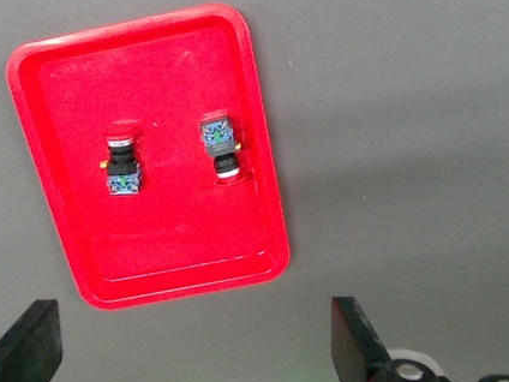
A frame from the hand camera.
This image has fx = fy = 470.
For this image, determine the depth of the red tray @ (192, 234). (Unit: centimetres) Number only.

58.4

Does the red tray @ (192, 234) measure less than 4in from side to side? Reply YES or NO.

NO

